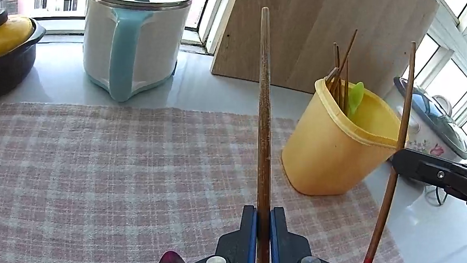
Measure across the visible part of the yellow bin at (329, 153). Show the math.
Physical span ~ 12.6 cm
Edges: (297, 123), (380, 163)
Span in the image = sqrt((380 - 297)**2 + (163 - 123)**2) = 92 px
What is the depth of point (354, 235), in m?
0.34
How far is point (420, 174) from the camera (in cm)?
14.2
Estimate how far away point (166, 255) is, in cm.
20.8
